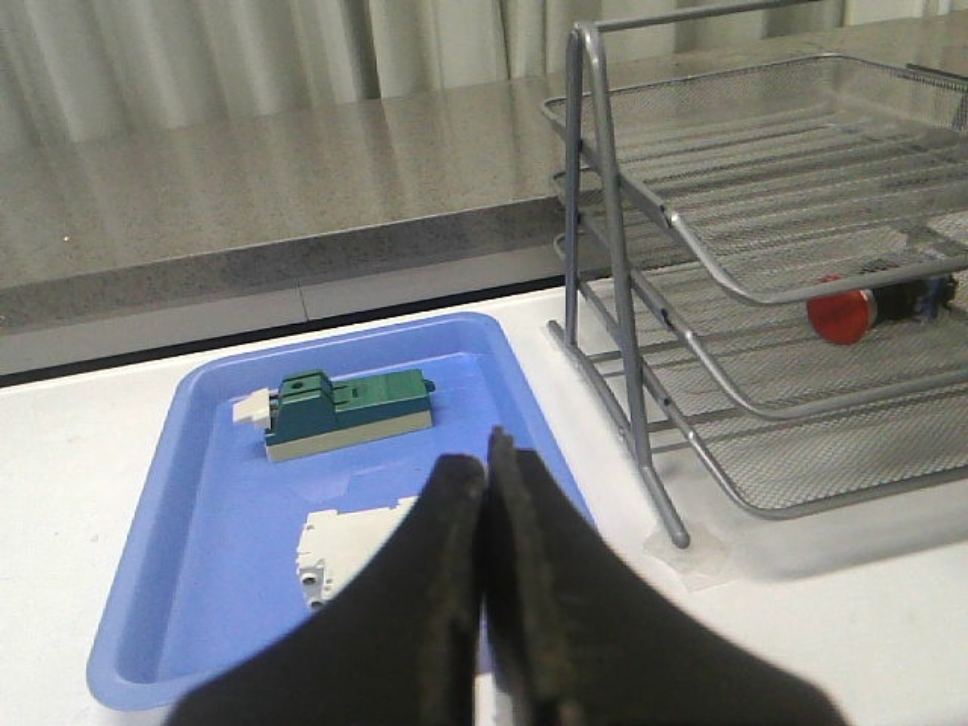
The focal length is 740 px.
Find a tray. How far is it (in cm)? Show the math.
Location: (206, 590)
Edges: (119, 564), (526, 384)
Span in pixels = sqrt((526 - 119)**2 + (564 - 384)**2) = 445 px
Physical span ~ 28.3 cm
Distance = focal length * physical span / span in pixels = 740 * 28.3 / 445 = 47.1 cm
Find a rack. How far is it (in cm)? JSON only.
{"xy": [731, 197], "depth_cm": 48.3}
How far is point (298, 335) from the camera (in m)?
0.729
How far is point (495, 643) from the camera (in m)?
0.094
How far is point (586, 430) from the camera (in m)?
0.540
